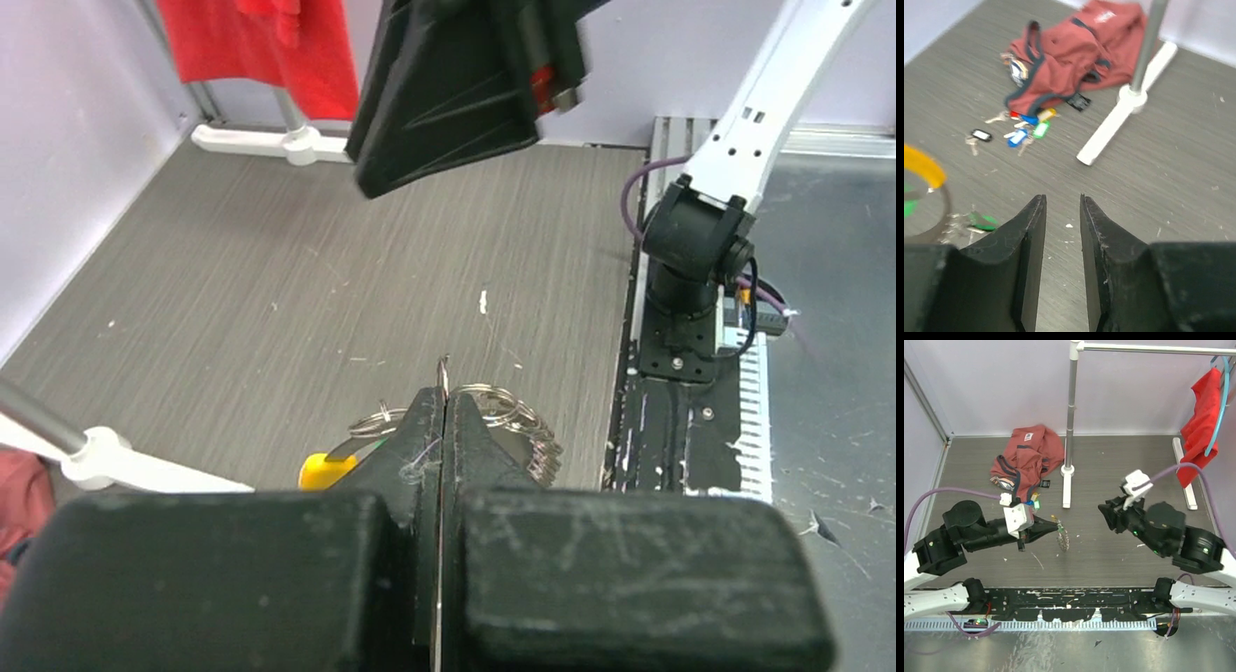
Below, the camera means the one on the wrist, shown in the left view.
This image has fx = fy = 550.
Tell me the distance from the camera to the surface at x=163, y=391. Looks like 601 millimetres.
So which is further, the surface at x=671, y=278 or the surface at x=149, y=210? The surface at x=149, y=210 is the farther one.
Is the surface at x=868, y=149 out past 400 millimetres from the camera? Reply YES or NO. YES.
